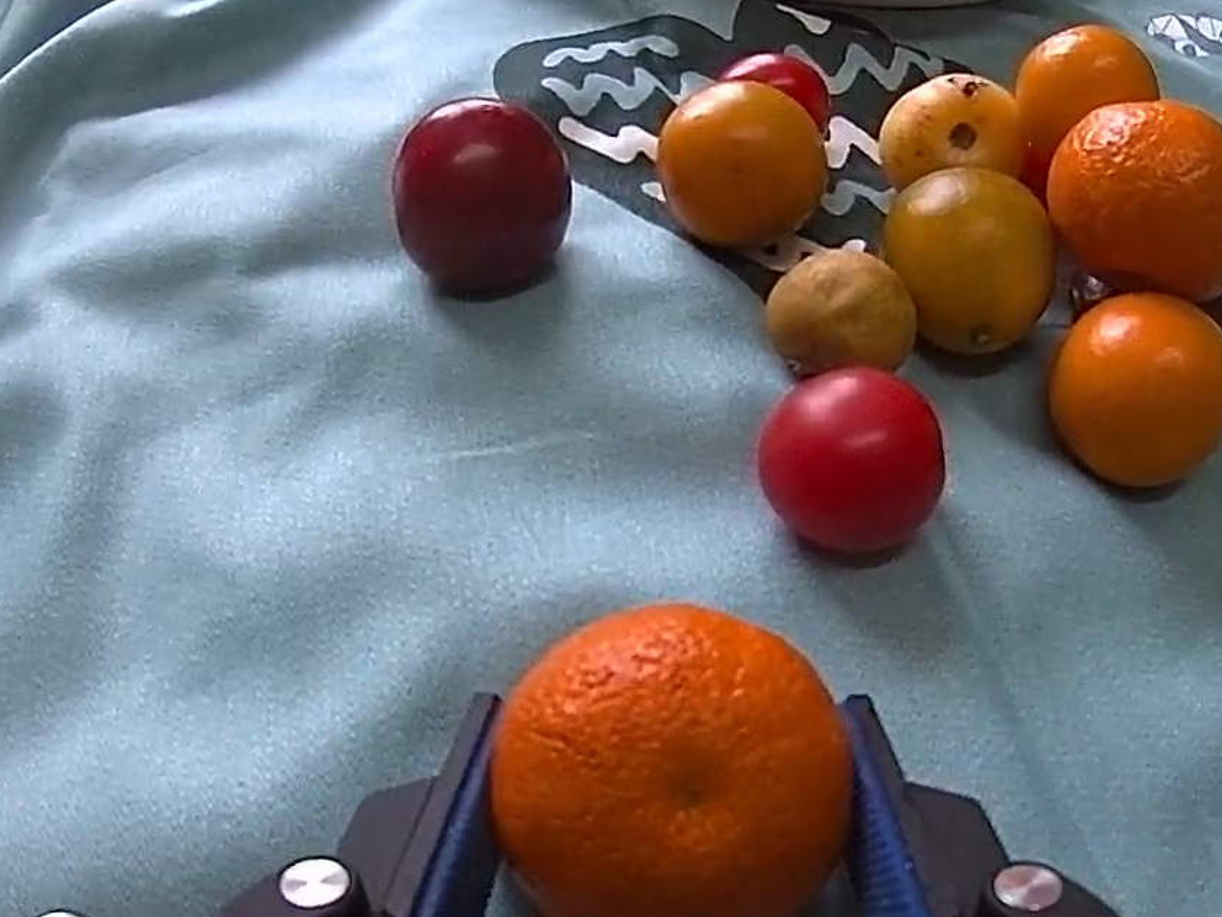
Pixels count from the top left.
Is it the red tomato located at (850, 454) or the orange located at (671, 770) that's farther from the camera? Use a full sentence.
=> As for the red tomato located at (850, 454) and the orange located at (671, 770), the farther away is the red tomato.
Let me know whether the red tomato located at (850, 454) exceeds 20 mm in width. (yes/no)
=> yes
